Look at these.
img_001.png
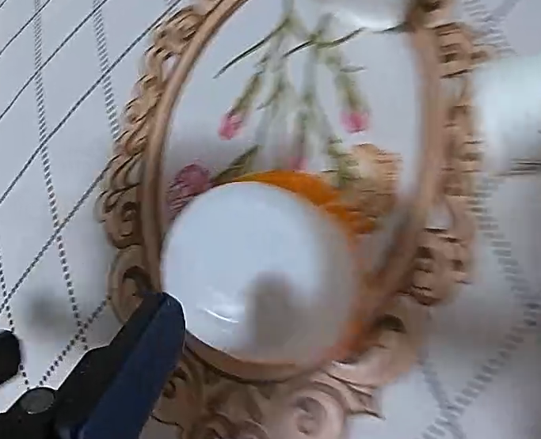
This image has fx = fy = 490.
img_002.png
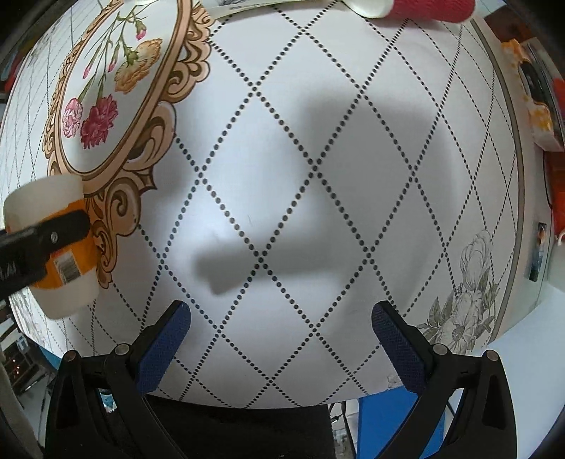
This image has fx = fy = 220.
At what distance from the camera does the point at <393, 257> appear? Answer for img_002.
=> Approx. 13 cm
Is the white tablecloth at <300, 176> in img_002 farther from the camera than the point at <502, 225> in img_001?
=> No
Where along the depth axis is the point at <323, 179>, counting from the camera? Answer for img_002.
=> Approx. 12 cm
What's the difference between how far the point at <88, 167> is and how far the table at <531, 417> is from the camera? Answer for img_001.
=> Approx. 9 cm
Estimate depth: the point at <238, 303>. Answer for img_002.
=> Approx. 14 cm
